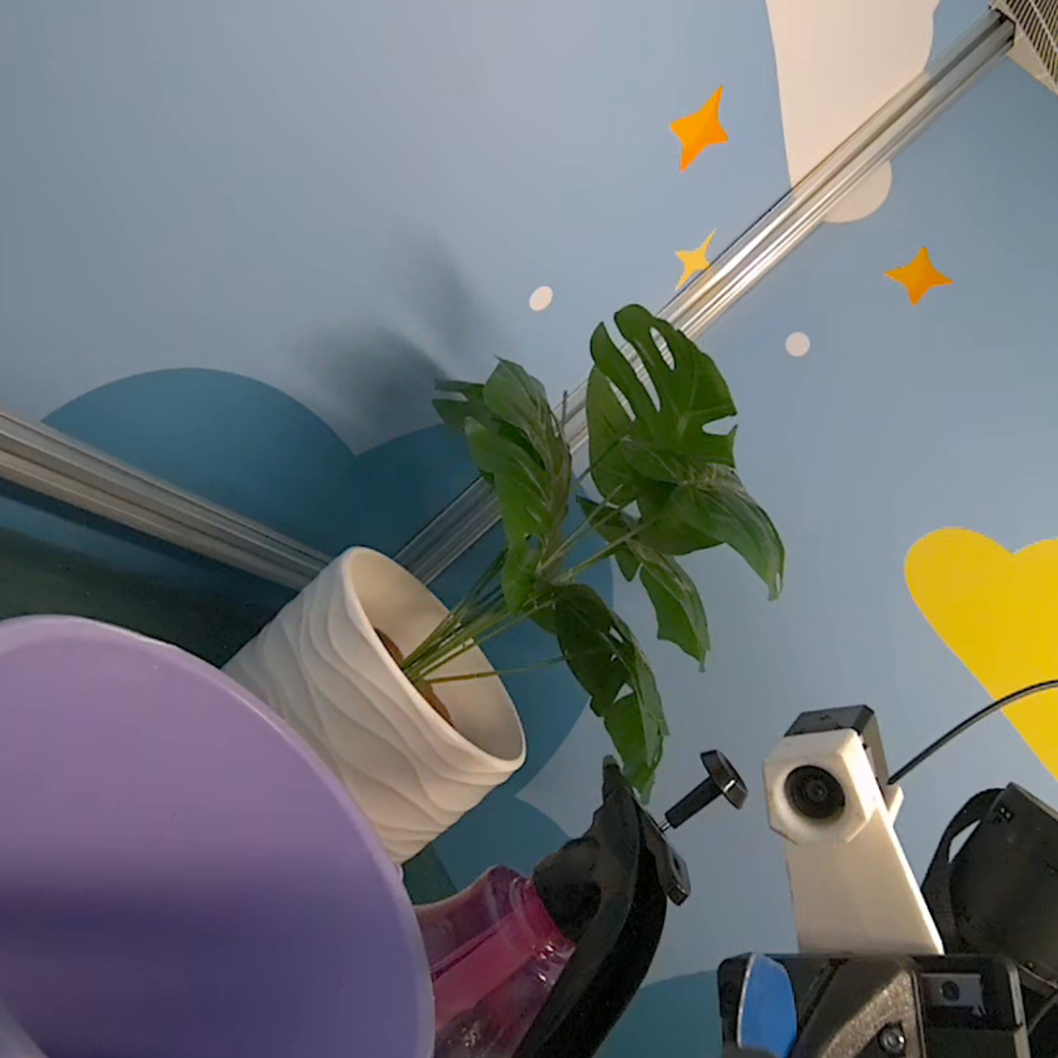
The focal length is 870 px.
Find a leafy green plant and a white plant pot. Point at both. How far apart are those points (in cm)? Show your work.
Leafy green plant: at (656, 500), depth ≈ 61.8 cm
White plant pot: at (412, 766), depth ≈ 57.4 cm
Difference across the image ≈ 23.1 cm
Depth difference = 61.8 − 57.4 = 4.4 cm
Total distance = √(difference across the image² + depth difference²) = √(23.1² + 4.4²) = 23.5 cm
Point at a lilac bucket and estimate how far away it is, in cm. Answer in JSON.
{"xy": [99, 864], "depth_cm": 35.4}
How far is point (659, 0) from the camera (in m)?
0.61
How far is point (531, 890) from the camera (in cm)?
45.6
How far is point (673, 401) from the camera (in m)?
0.60
